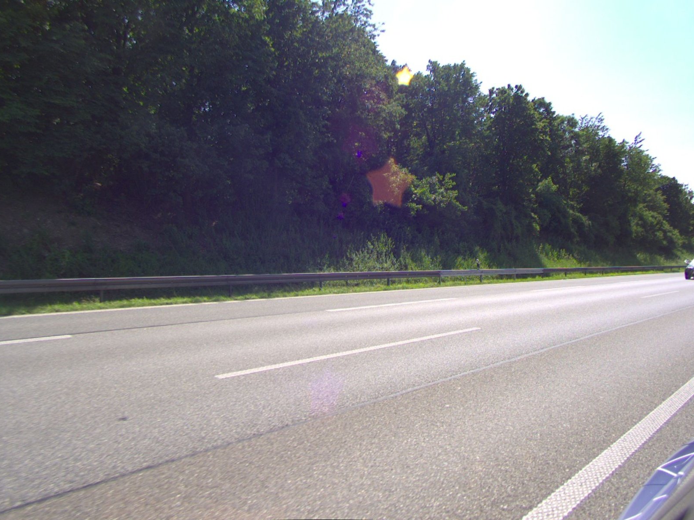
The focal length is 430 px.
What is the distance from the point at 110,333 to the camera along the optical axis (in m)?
7.53

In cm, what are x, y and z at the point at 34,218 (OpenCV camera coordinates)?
(-1190, -152, 1580)

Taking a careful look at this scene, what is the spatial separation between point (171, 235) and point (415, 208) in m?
16.1

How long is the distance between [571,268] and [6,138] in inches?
1378

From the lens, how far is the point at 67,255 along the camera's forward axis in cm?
1425

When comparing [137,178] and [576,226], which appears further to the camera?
[576,226]

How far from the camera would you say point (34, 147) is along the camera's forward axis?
16.0 metres

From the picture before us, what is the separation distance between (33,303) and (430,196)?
935 inches

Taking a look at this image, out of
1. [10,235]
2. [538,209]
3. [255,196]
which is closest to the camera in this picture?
[10,235]

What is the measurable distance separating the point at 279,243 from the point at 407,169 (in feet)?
41.4

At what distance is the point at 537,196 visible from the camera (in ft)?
152

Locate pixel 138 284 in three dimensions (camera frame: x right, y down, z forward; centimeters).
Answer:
(-608, 69, 1225)

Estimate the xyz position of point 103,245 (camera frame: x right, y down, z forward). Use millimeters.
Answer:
(-9399, -530, 16146)

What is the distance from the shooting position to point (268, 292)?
1488cm

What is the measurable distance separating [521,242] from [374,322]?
34080 mm

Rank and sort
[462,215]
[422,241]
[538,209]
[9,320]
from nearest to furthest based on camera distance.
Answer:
1. [9,320]
2. [422,241]
3. [462,215]
4. [538,209]

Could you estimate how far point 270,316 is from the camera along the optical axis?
9.98 meters

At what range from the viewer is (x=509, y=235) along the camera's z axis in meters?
40.7

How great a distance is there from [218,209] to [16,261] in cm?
1058

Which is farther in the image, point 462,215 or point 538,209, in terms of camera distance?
point 538,209

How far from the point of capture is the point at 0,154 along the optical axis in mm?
17246

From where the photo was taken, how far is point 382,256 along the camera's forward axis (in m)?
26.1

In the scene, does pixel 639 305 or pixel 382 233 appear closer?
pixel 639 305
